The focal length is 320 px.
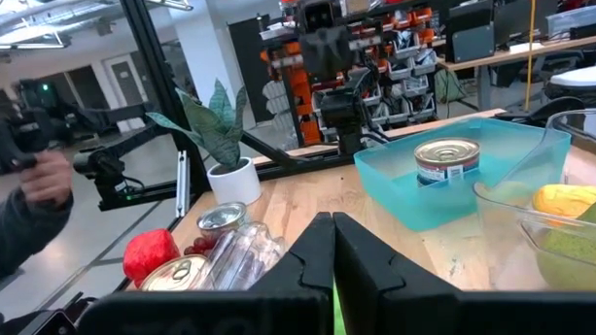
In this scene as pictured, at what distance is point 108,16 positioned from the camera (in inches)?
164.19

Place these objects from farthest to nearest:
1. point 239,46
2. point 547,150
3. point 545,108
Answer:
point 239,46, point 545,108, point 547,150

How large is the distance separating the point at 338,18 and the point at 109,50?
4.838m

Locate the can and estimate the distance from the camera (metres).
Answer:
[448,161], 0.409 metres

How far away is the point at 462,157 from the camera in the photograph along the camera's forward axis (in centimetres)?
41.1

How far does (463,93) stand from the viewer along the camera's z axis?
288.4 centimetres

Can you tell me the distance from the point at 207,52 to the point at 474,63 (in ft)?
10.640

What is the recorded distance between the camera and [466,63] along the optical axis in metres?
1.893

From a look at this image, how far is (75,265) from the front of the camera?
7.781ft

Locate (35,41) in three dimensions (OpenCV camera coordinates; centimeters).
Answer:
(-361.2, -173.7, 427.6)

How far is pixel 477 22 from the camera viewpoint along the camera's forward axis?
6.263 feet

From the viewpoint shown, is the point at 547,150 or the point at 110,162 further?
the point at 110,162

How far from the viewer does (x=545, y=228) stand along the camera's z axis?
232 mm

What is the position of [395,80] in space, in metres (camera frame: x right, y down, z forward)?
(0.641, -0.577, 2.061)

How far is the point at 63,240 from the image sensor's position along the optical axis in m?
2.879

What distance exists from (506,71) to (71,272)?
3.805m

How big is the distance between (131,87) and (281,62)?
15.335 ft

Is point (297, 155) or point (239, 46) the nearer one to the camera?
point (297, 155)
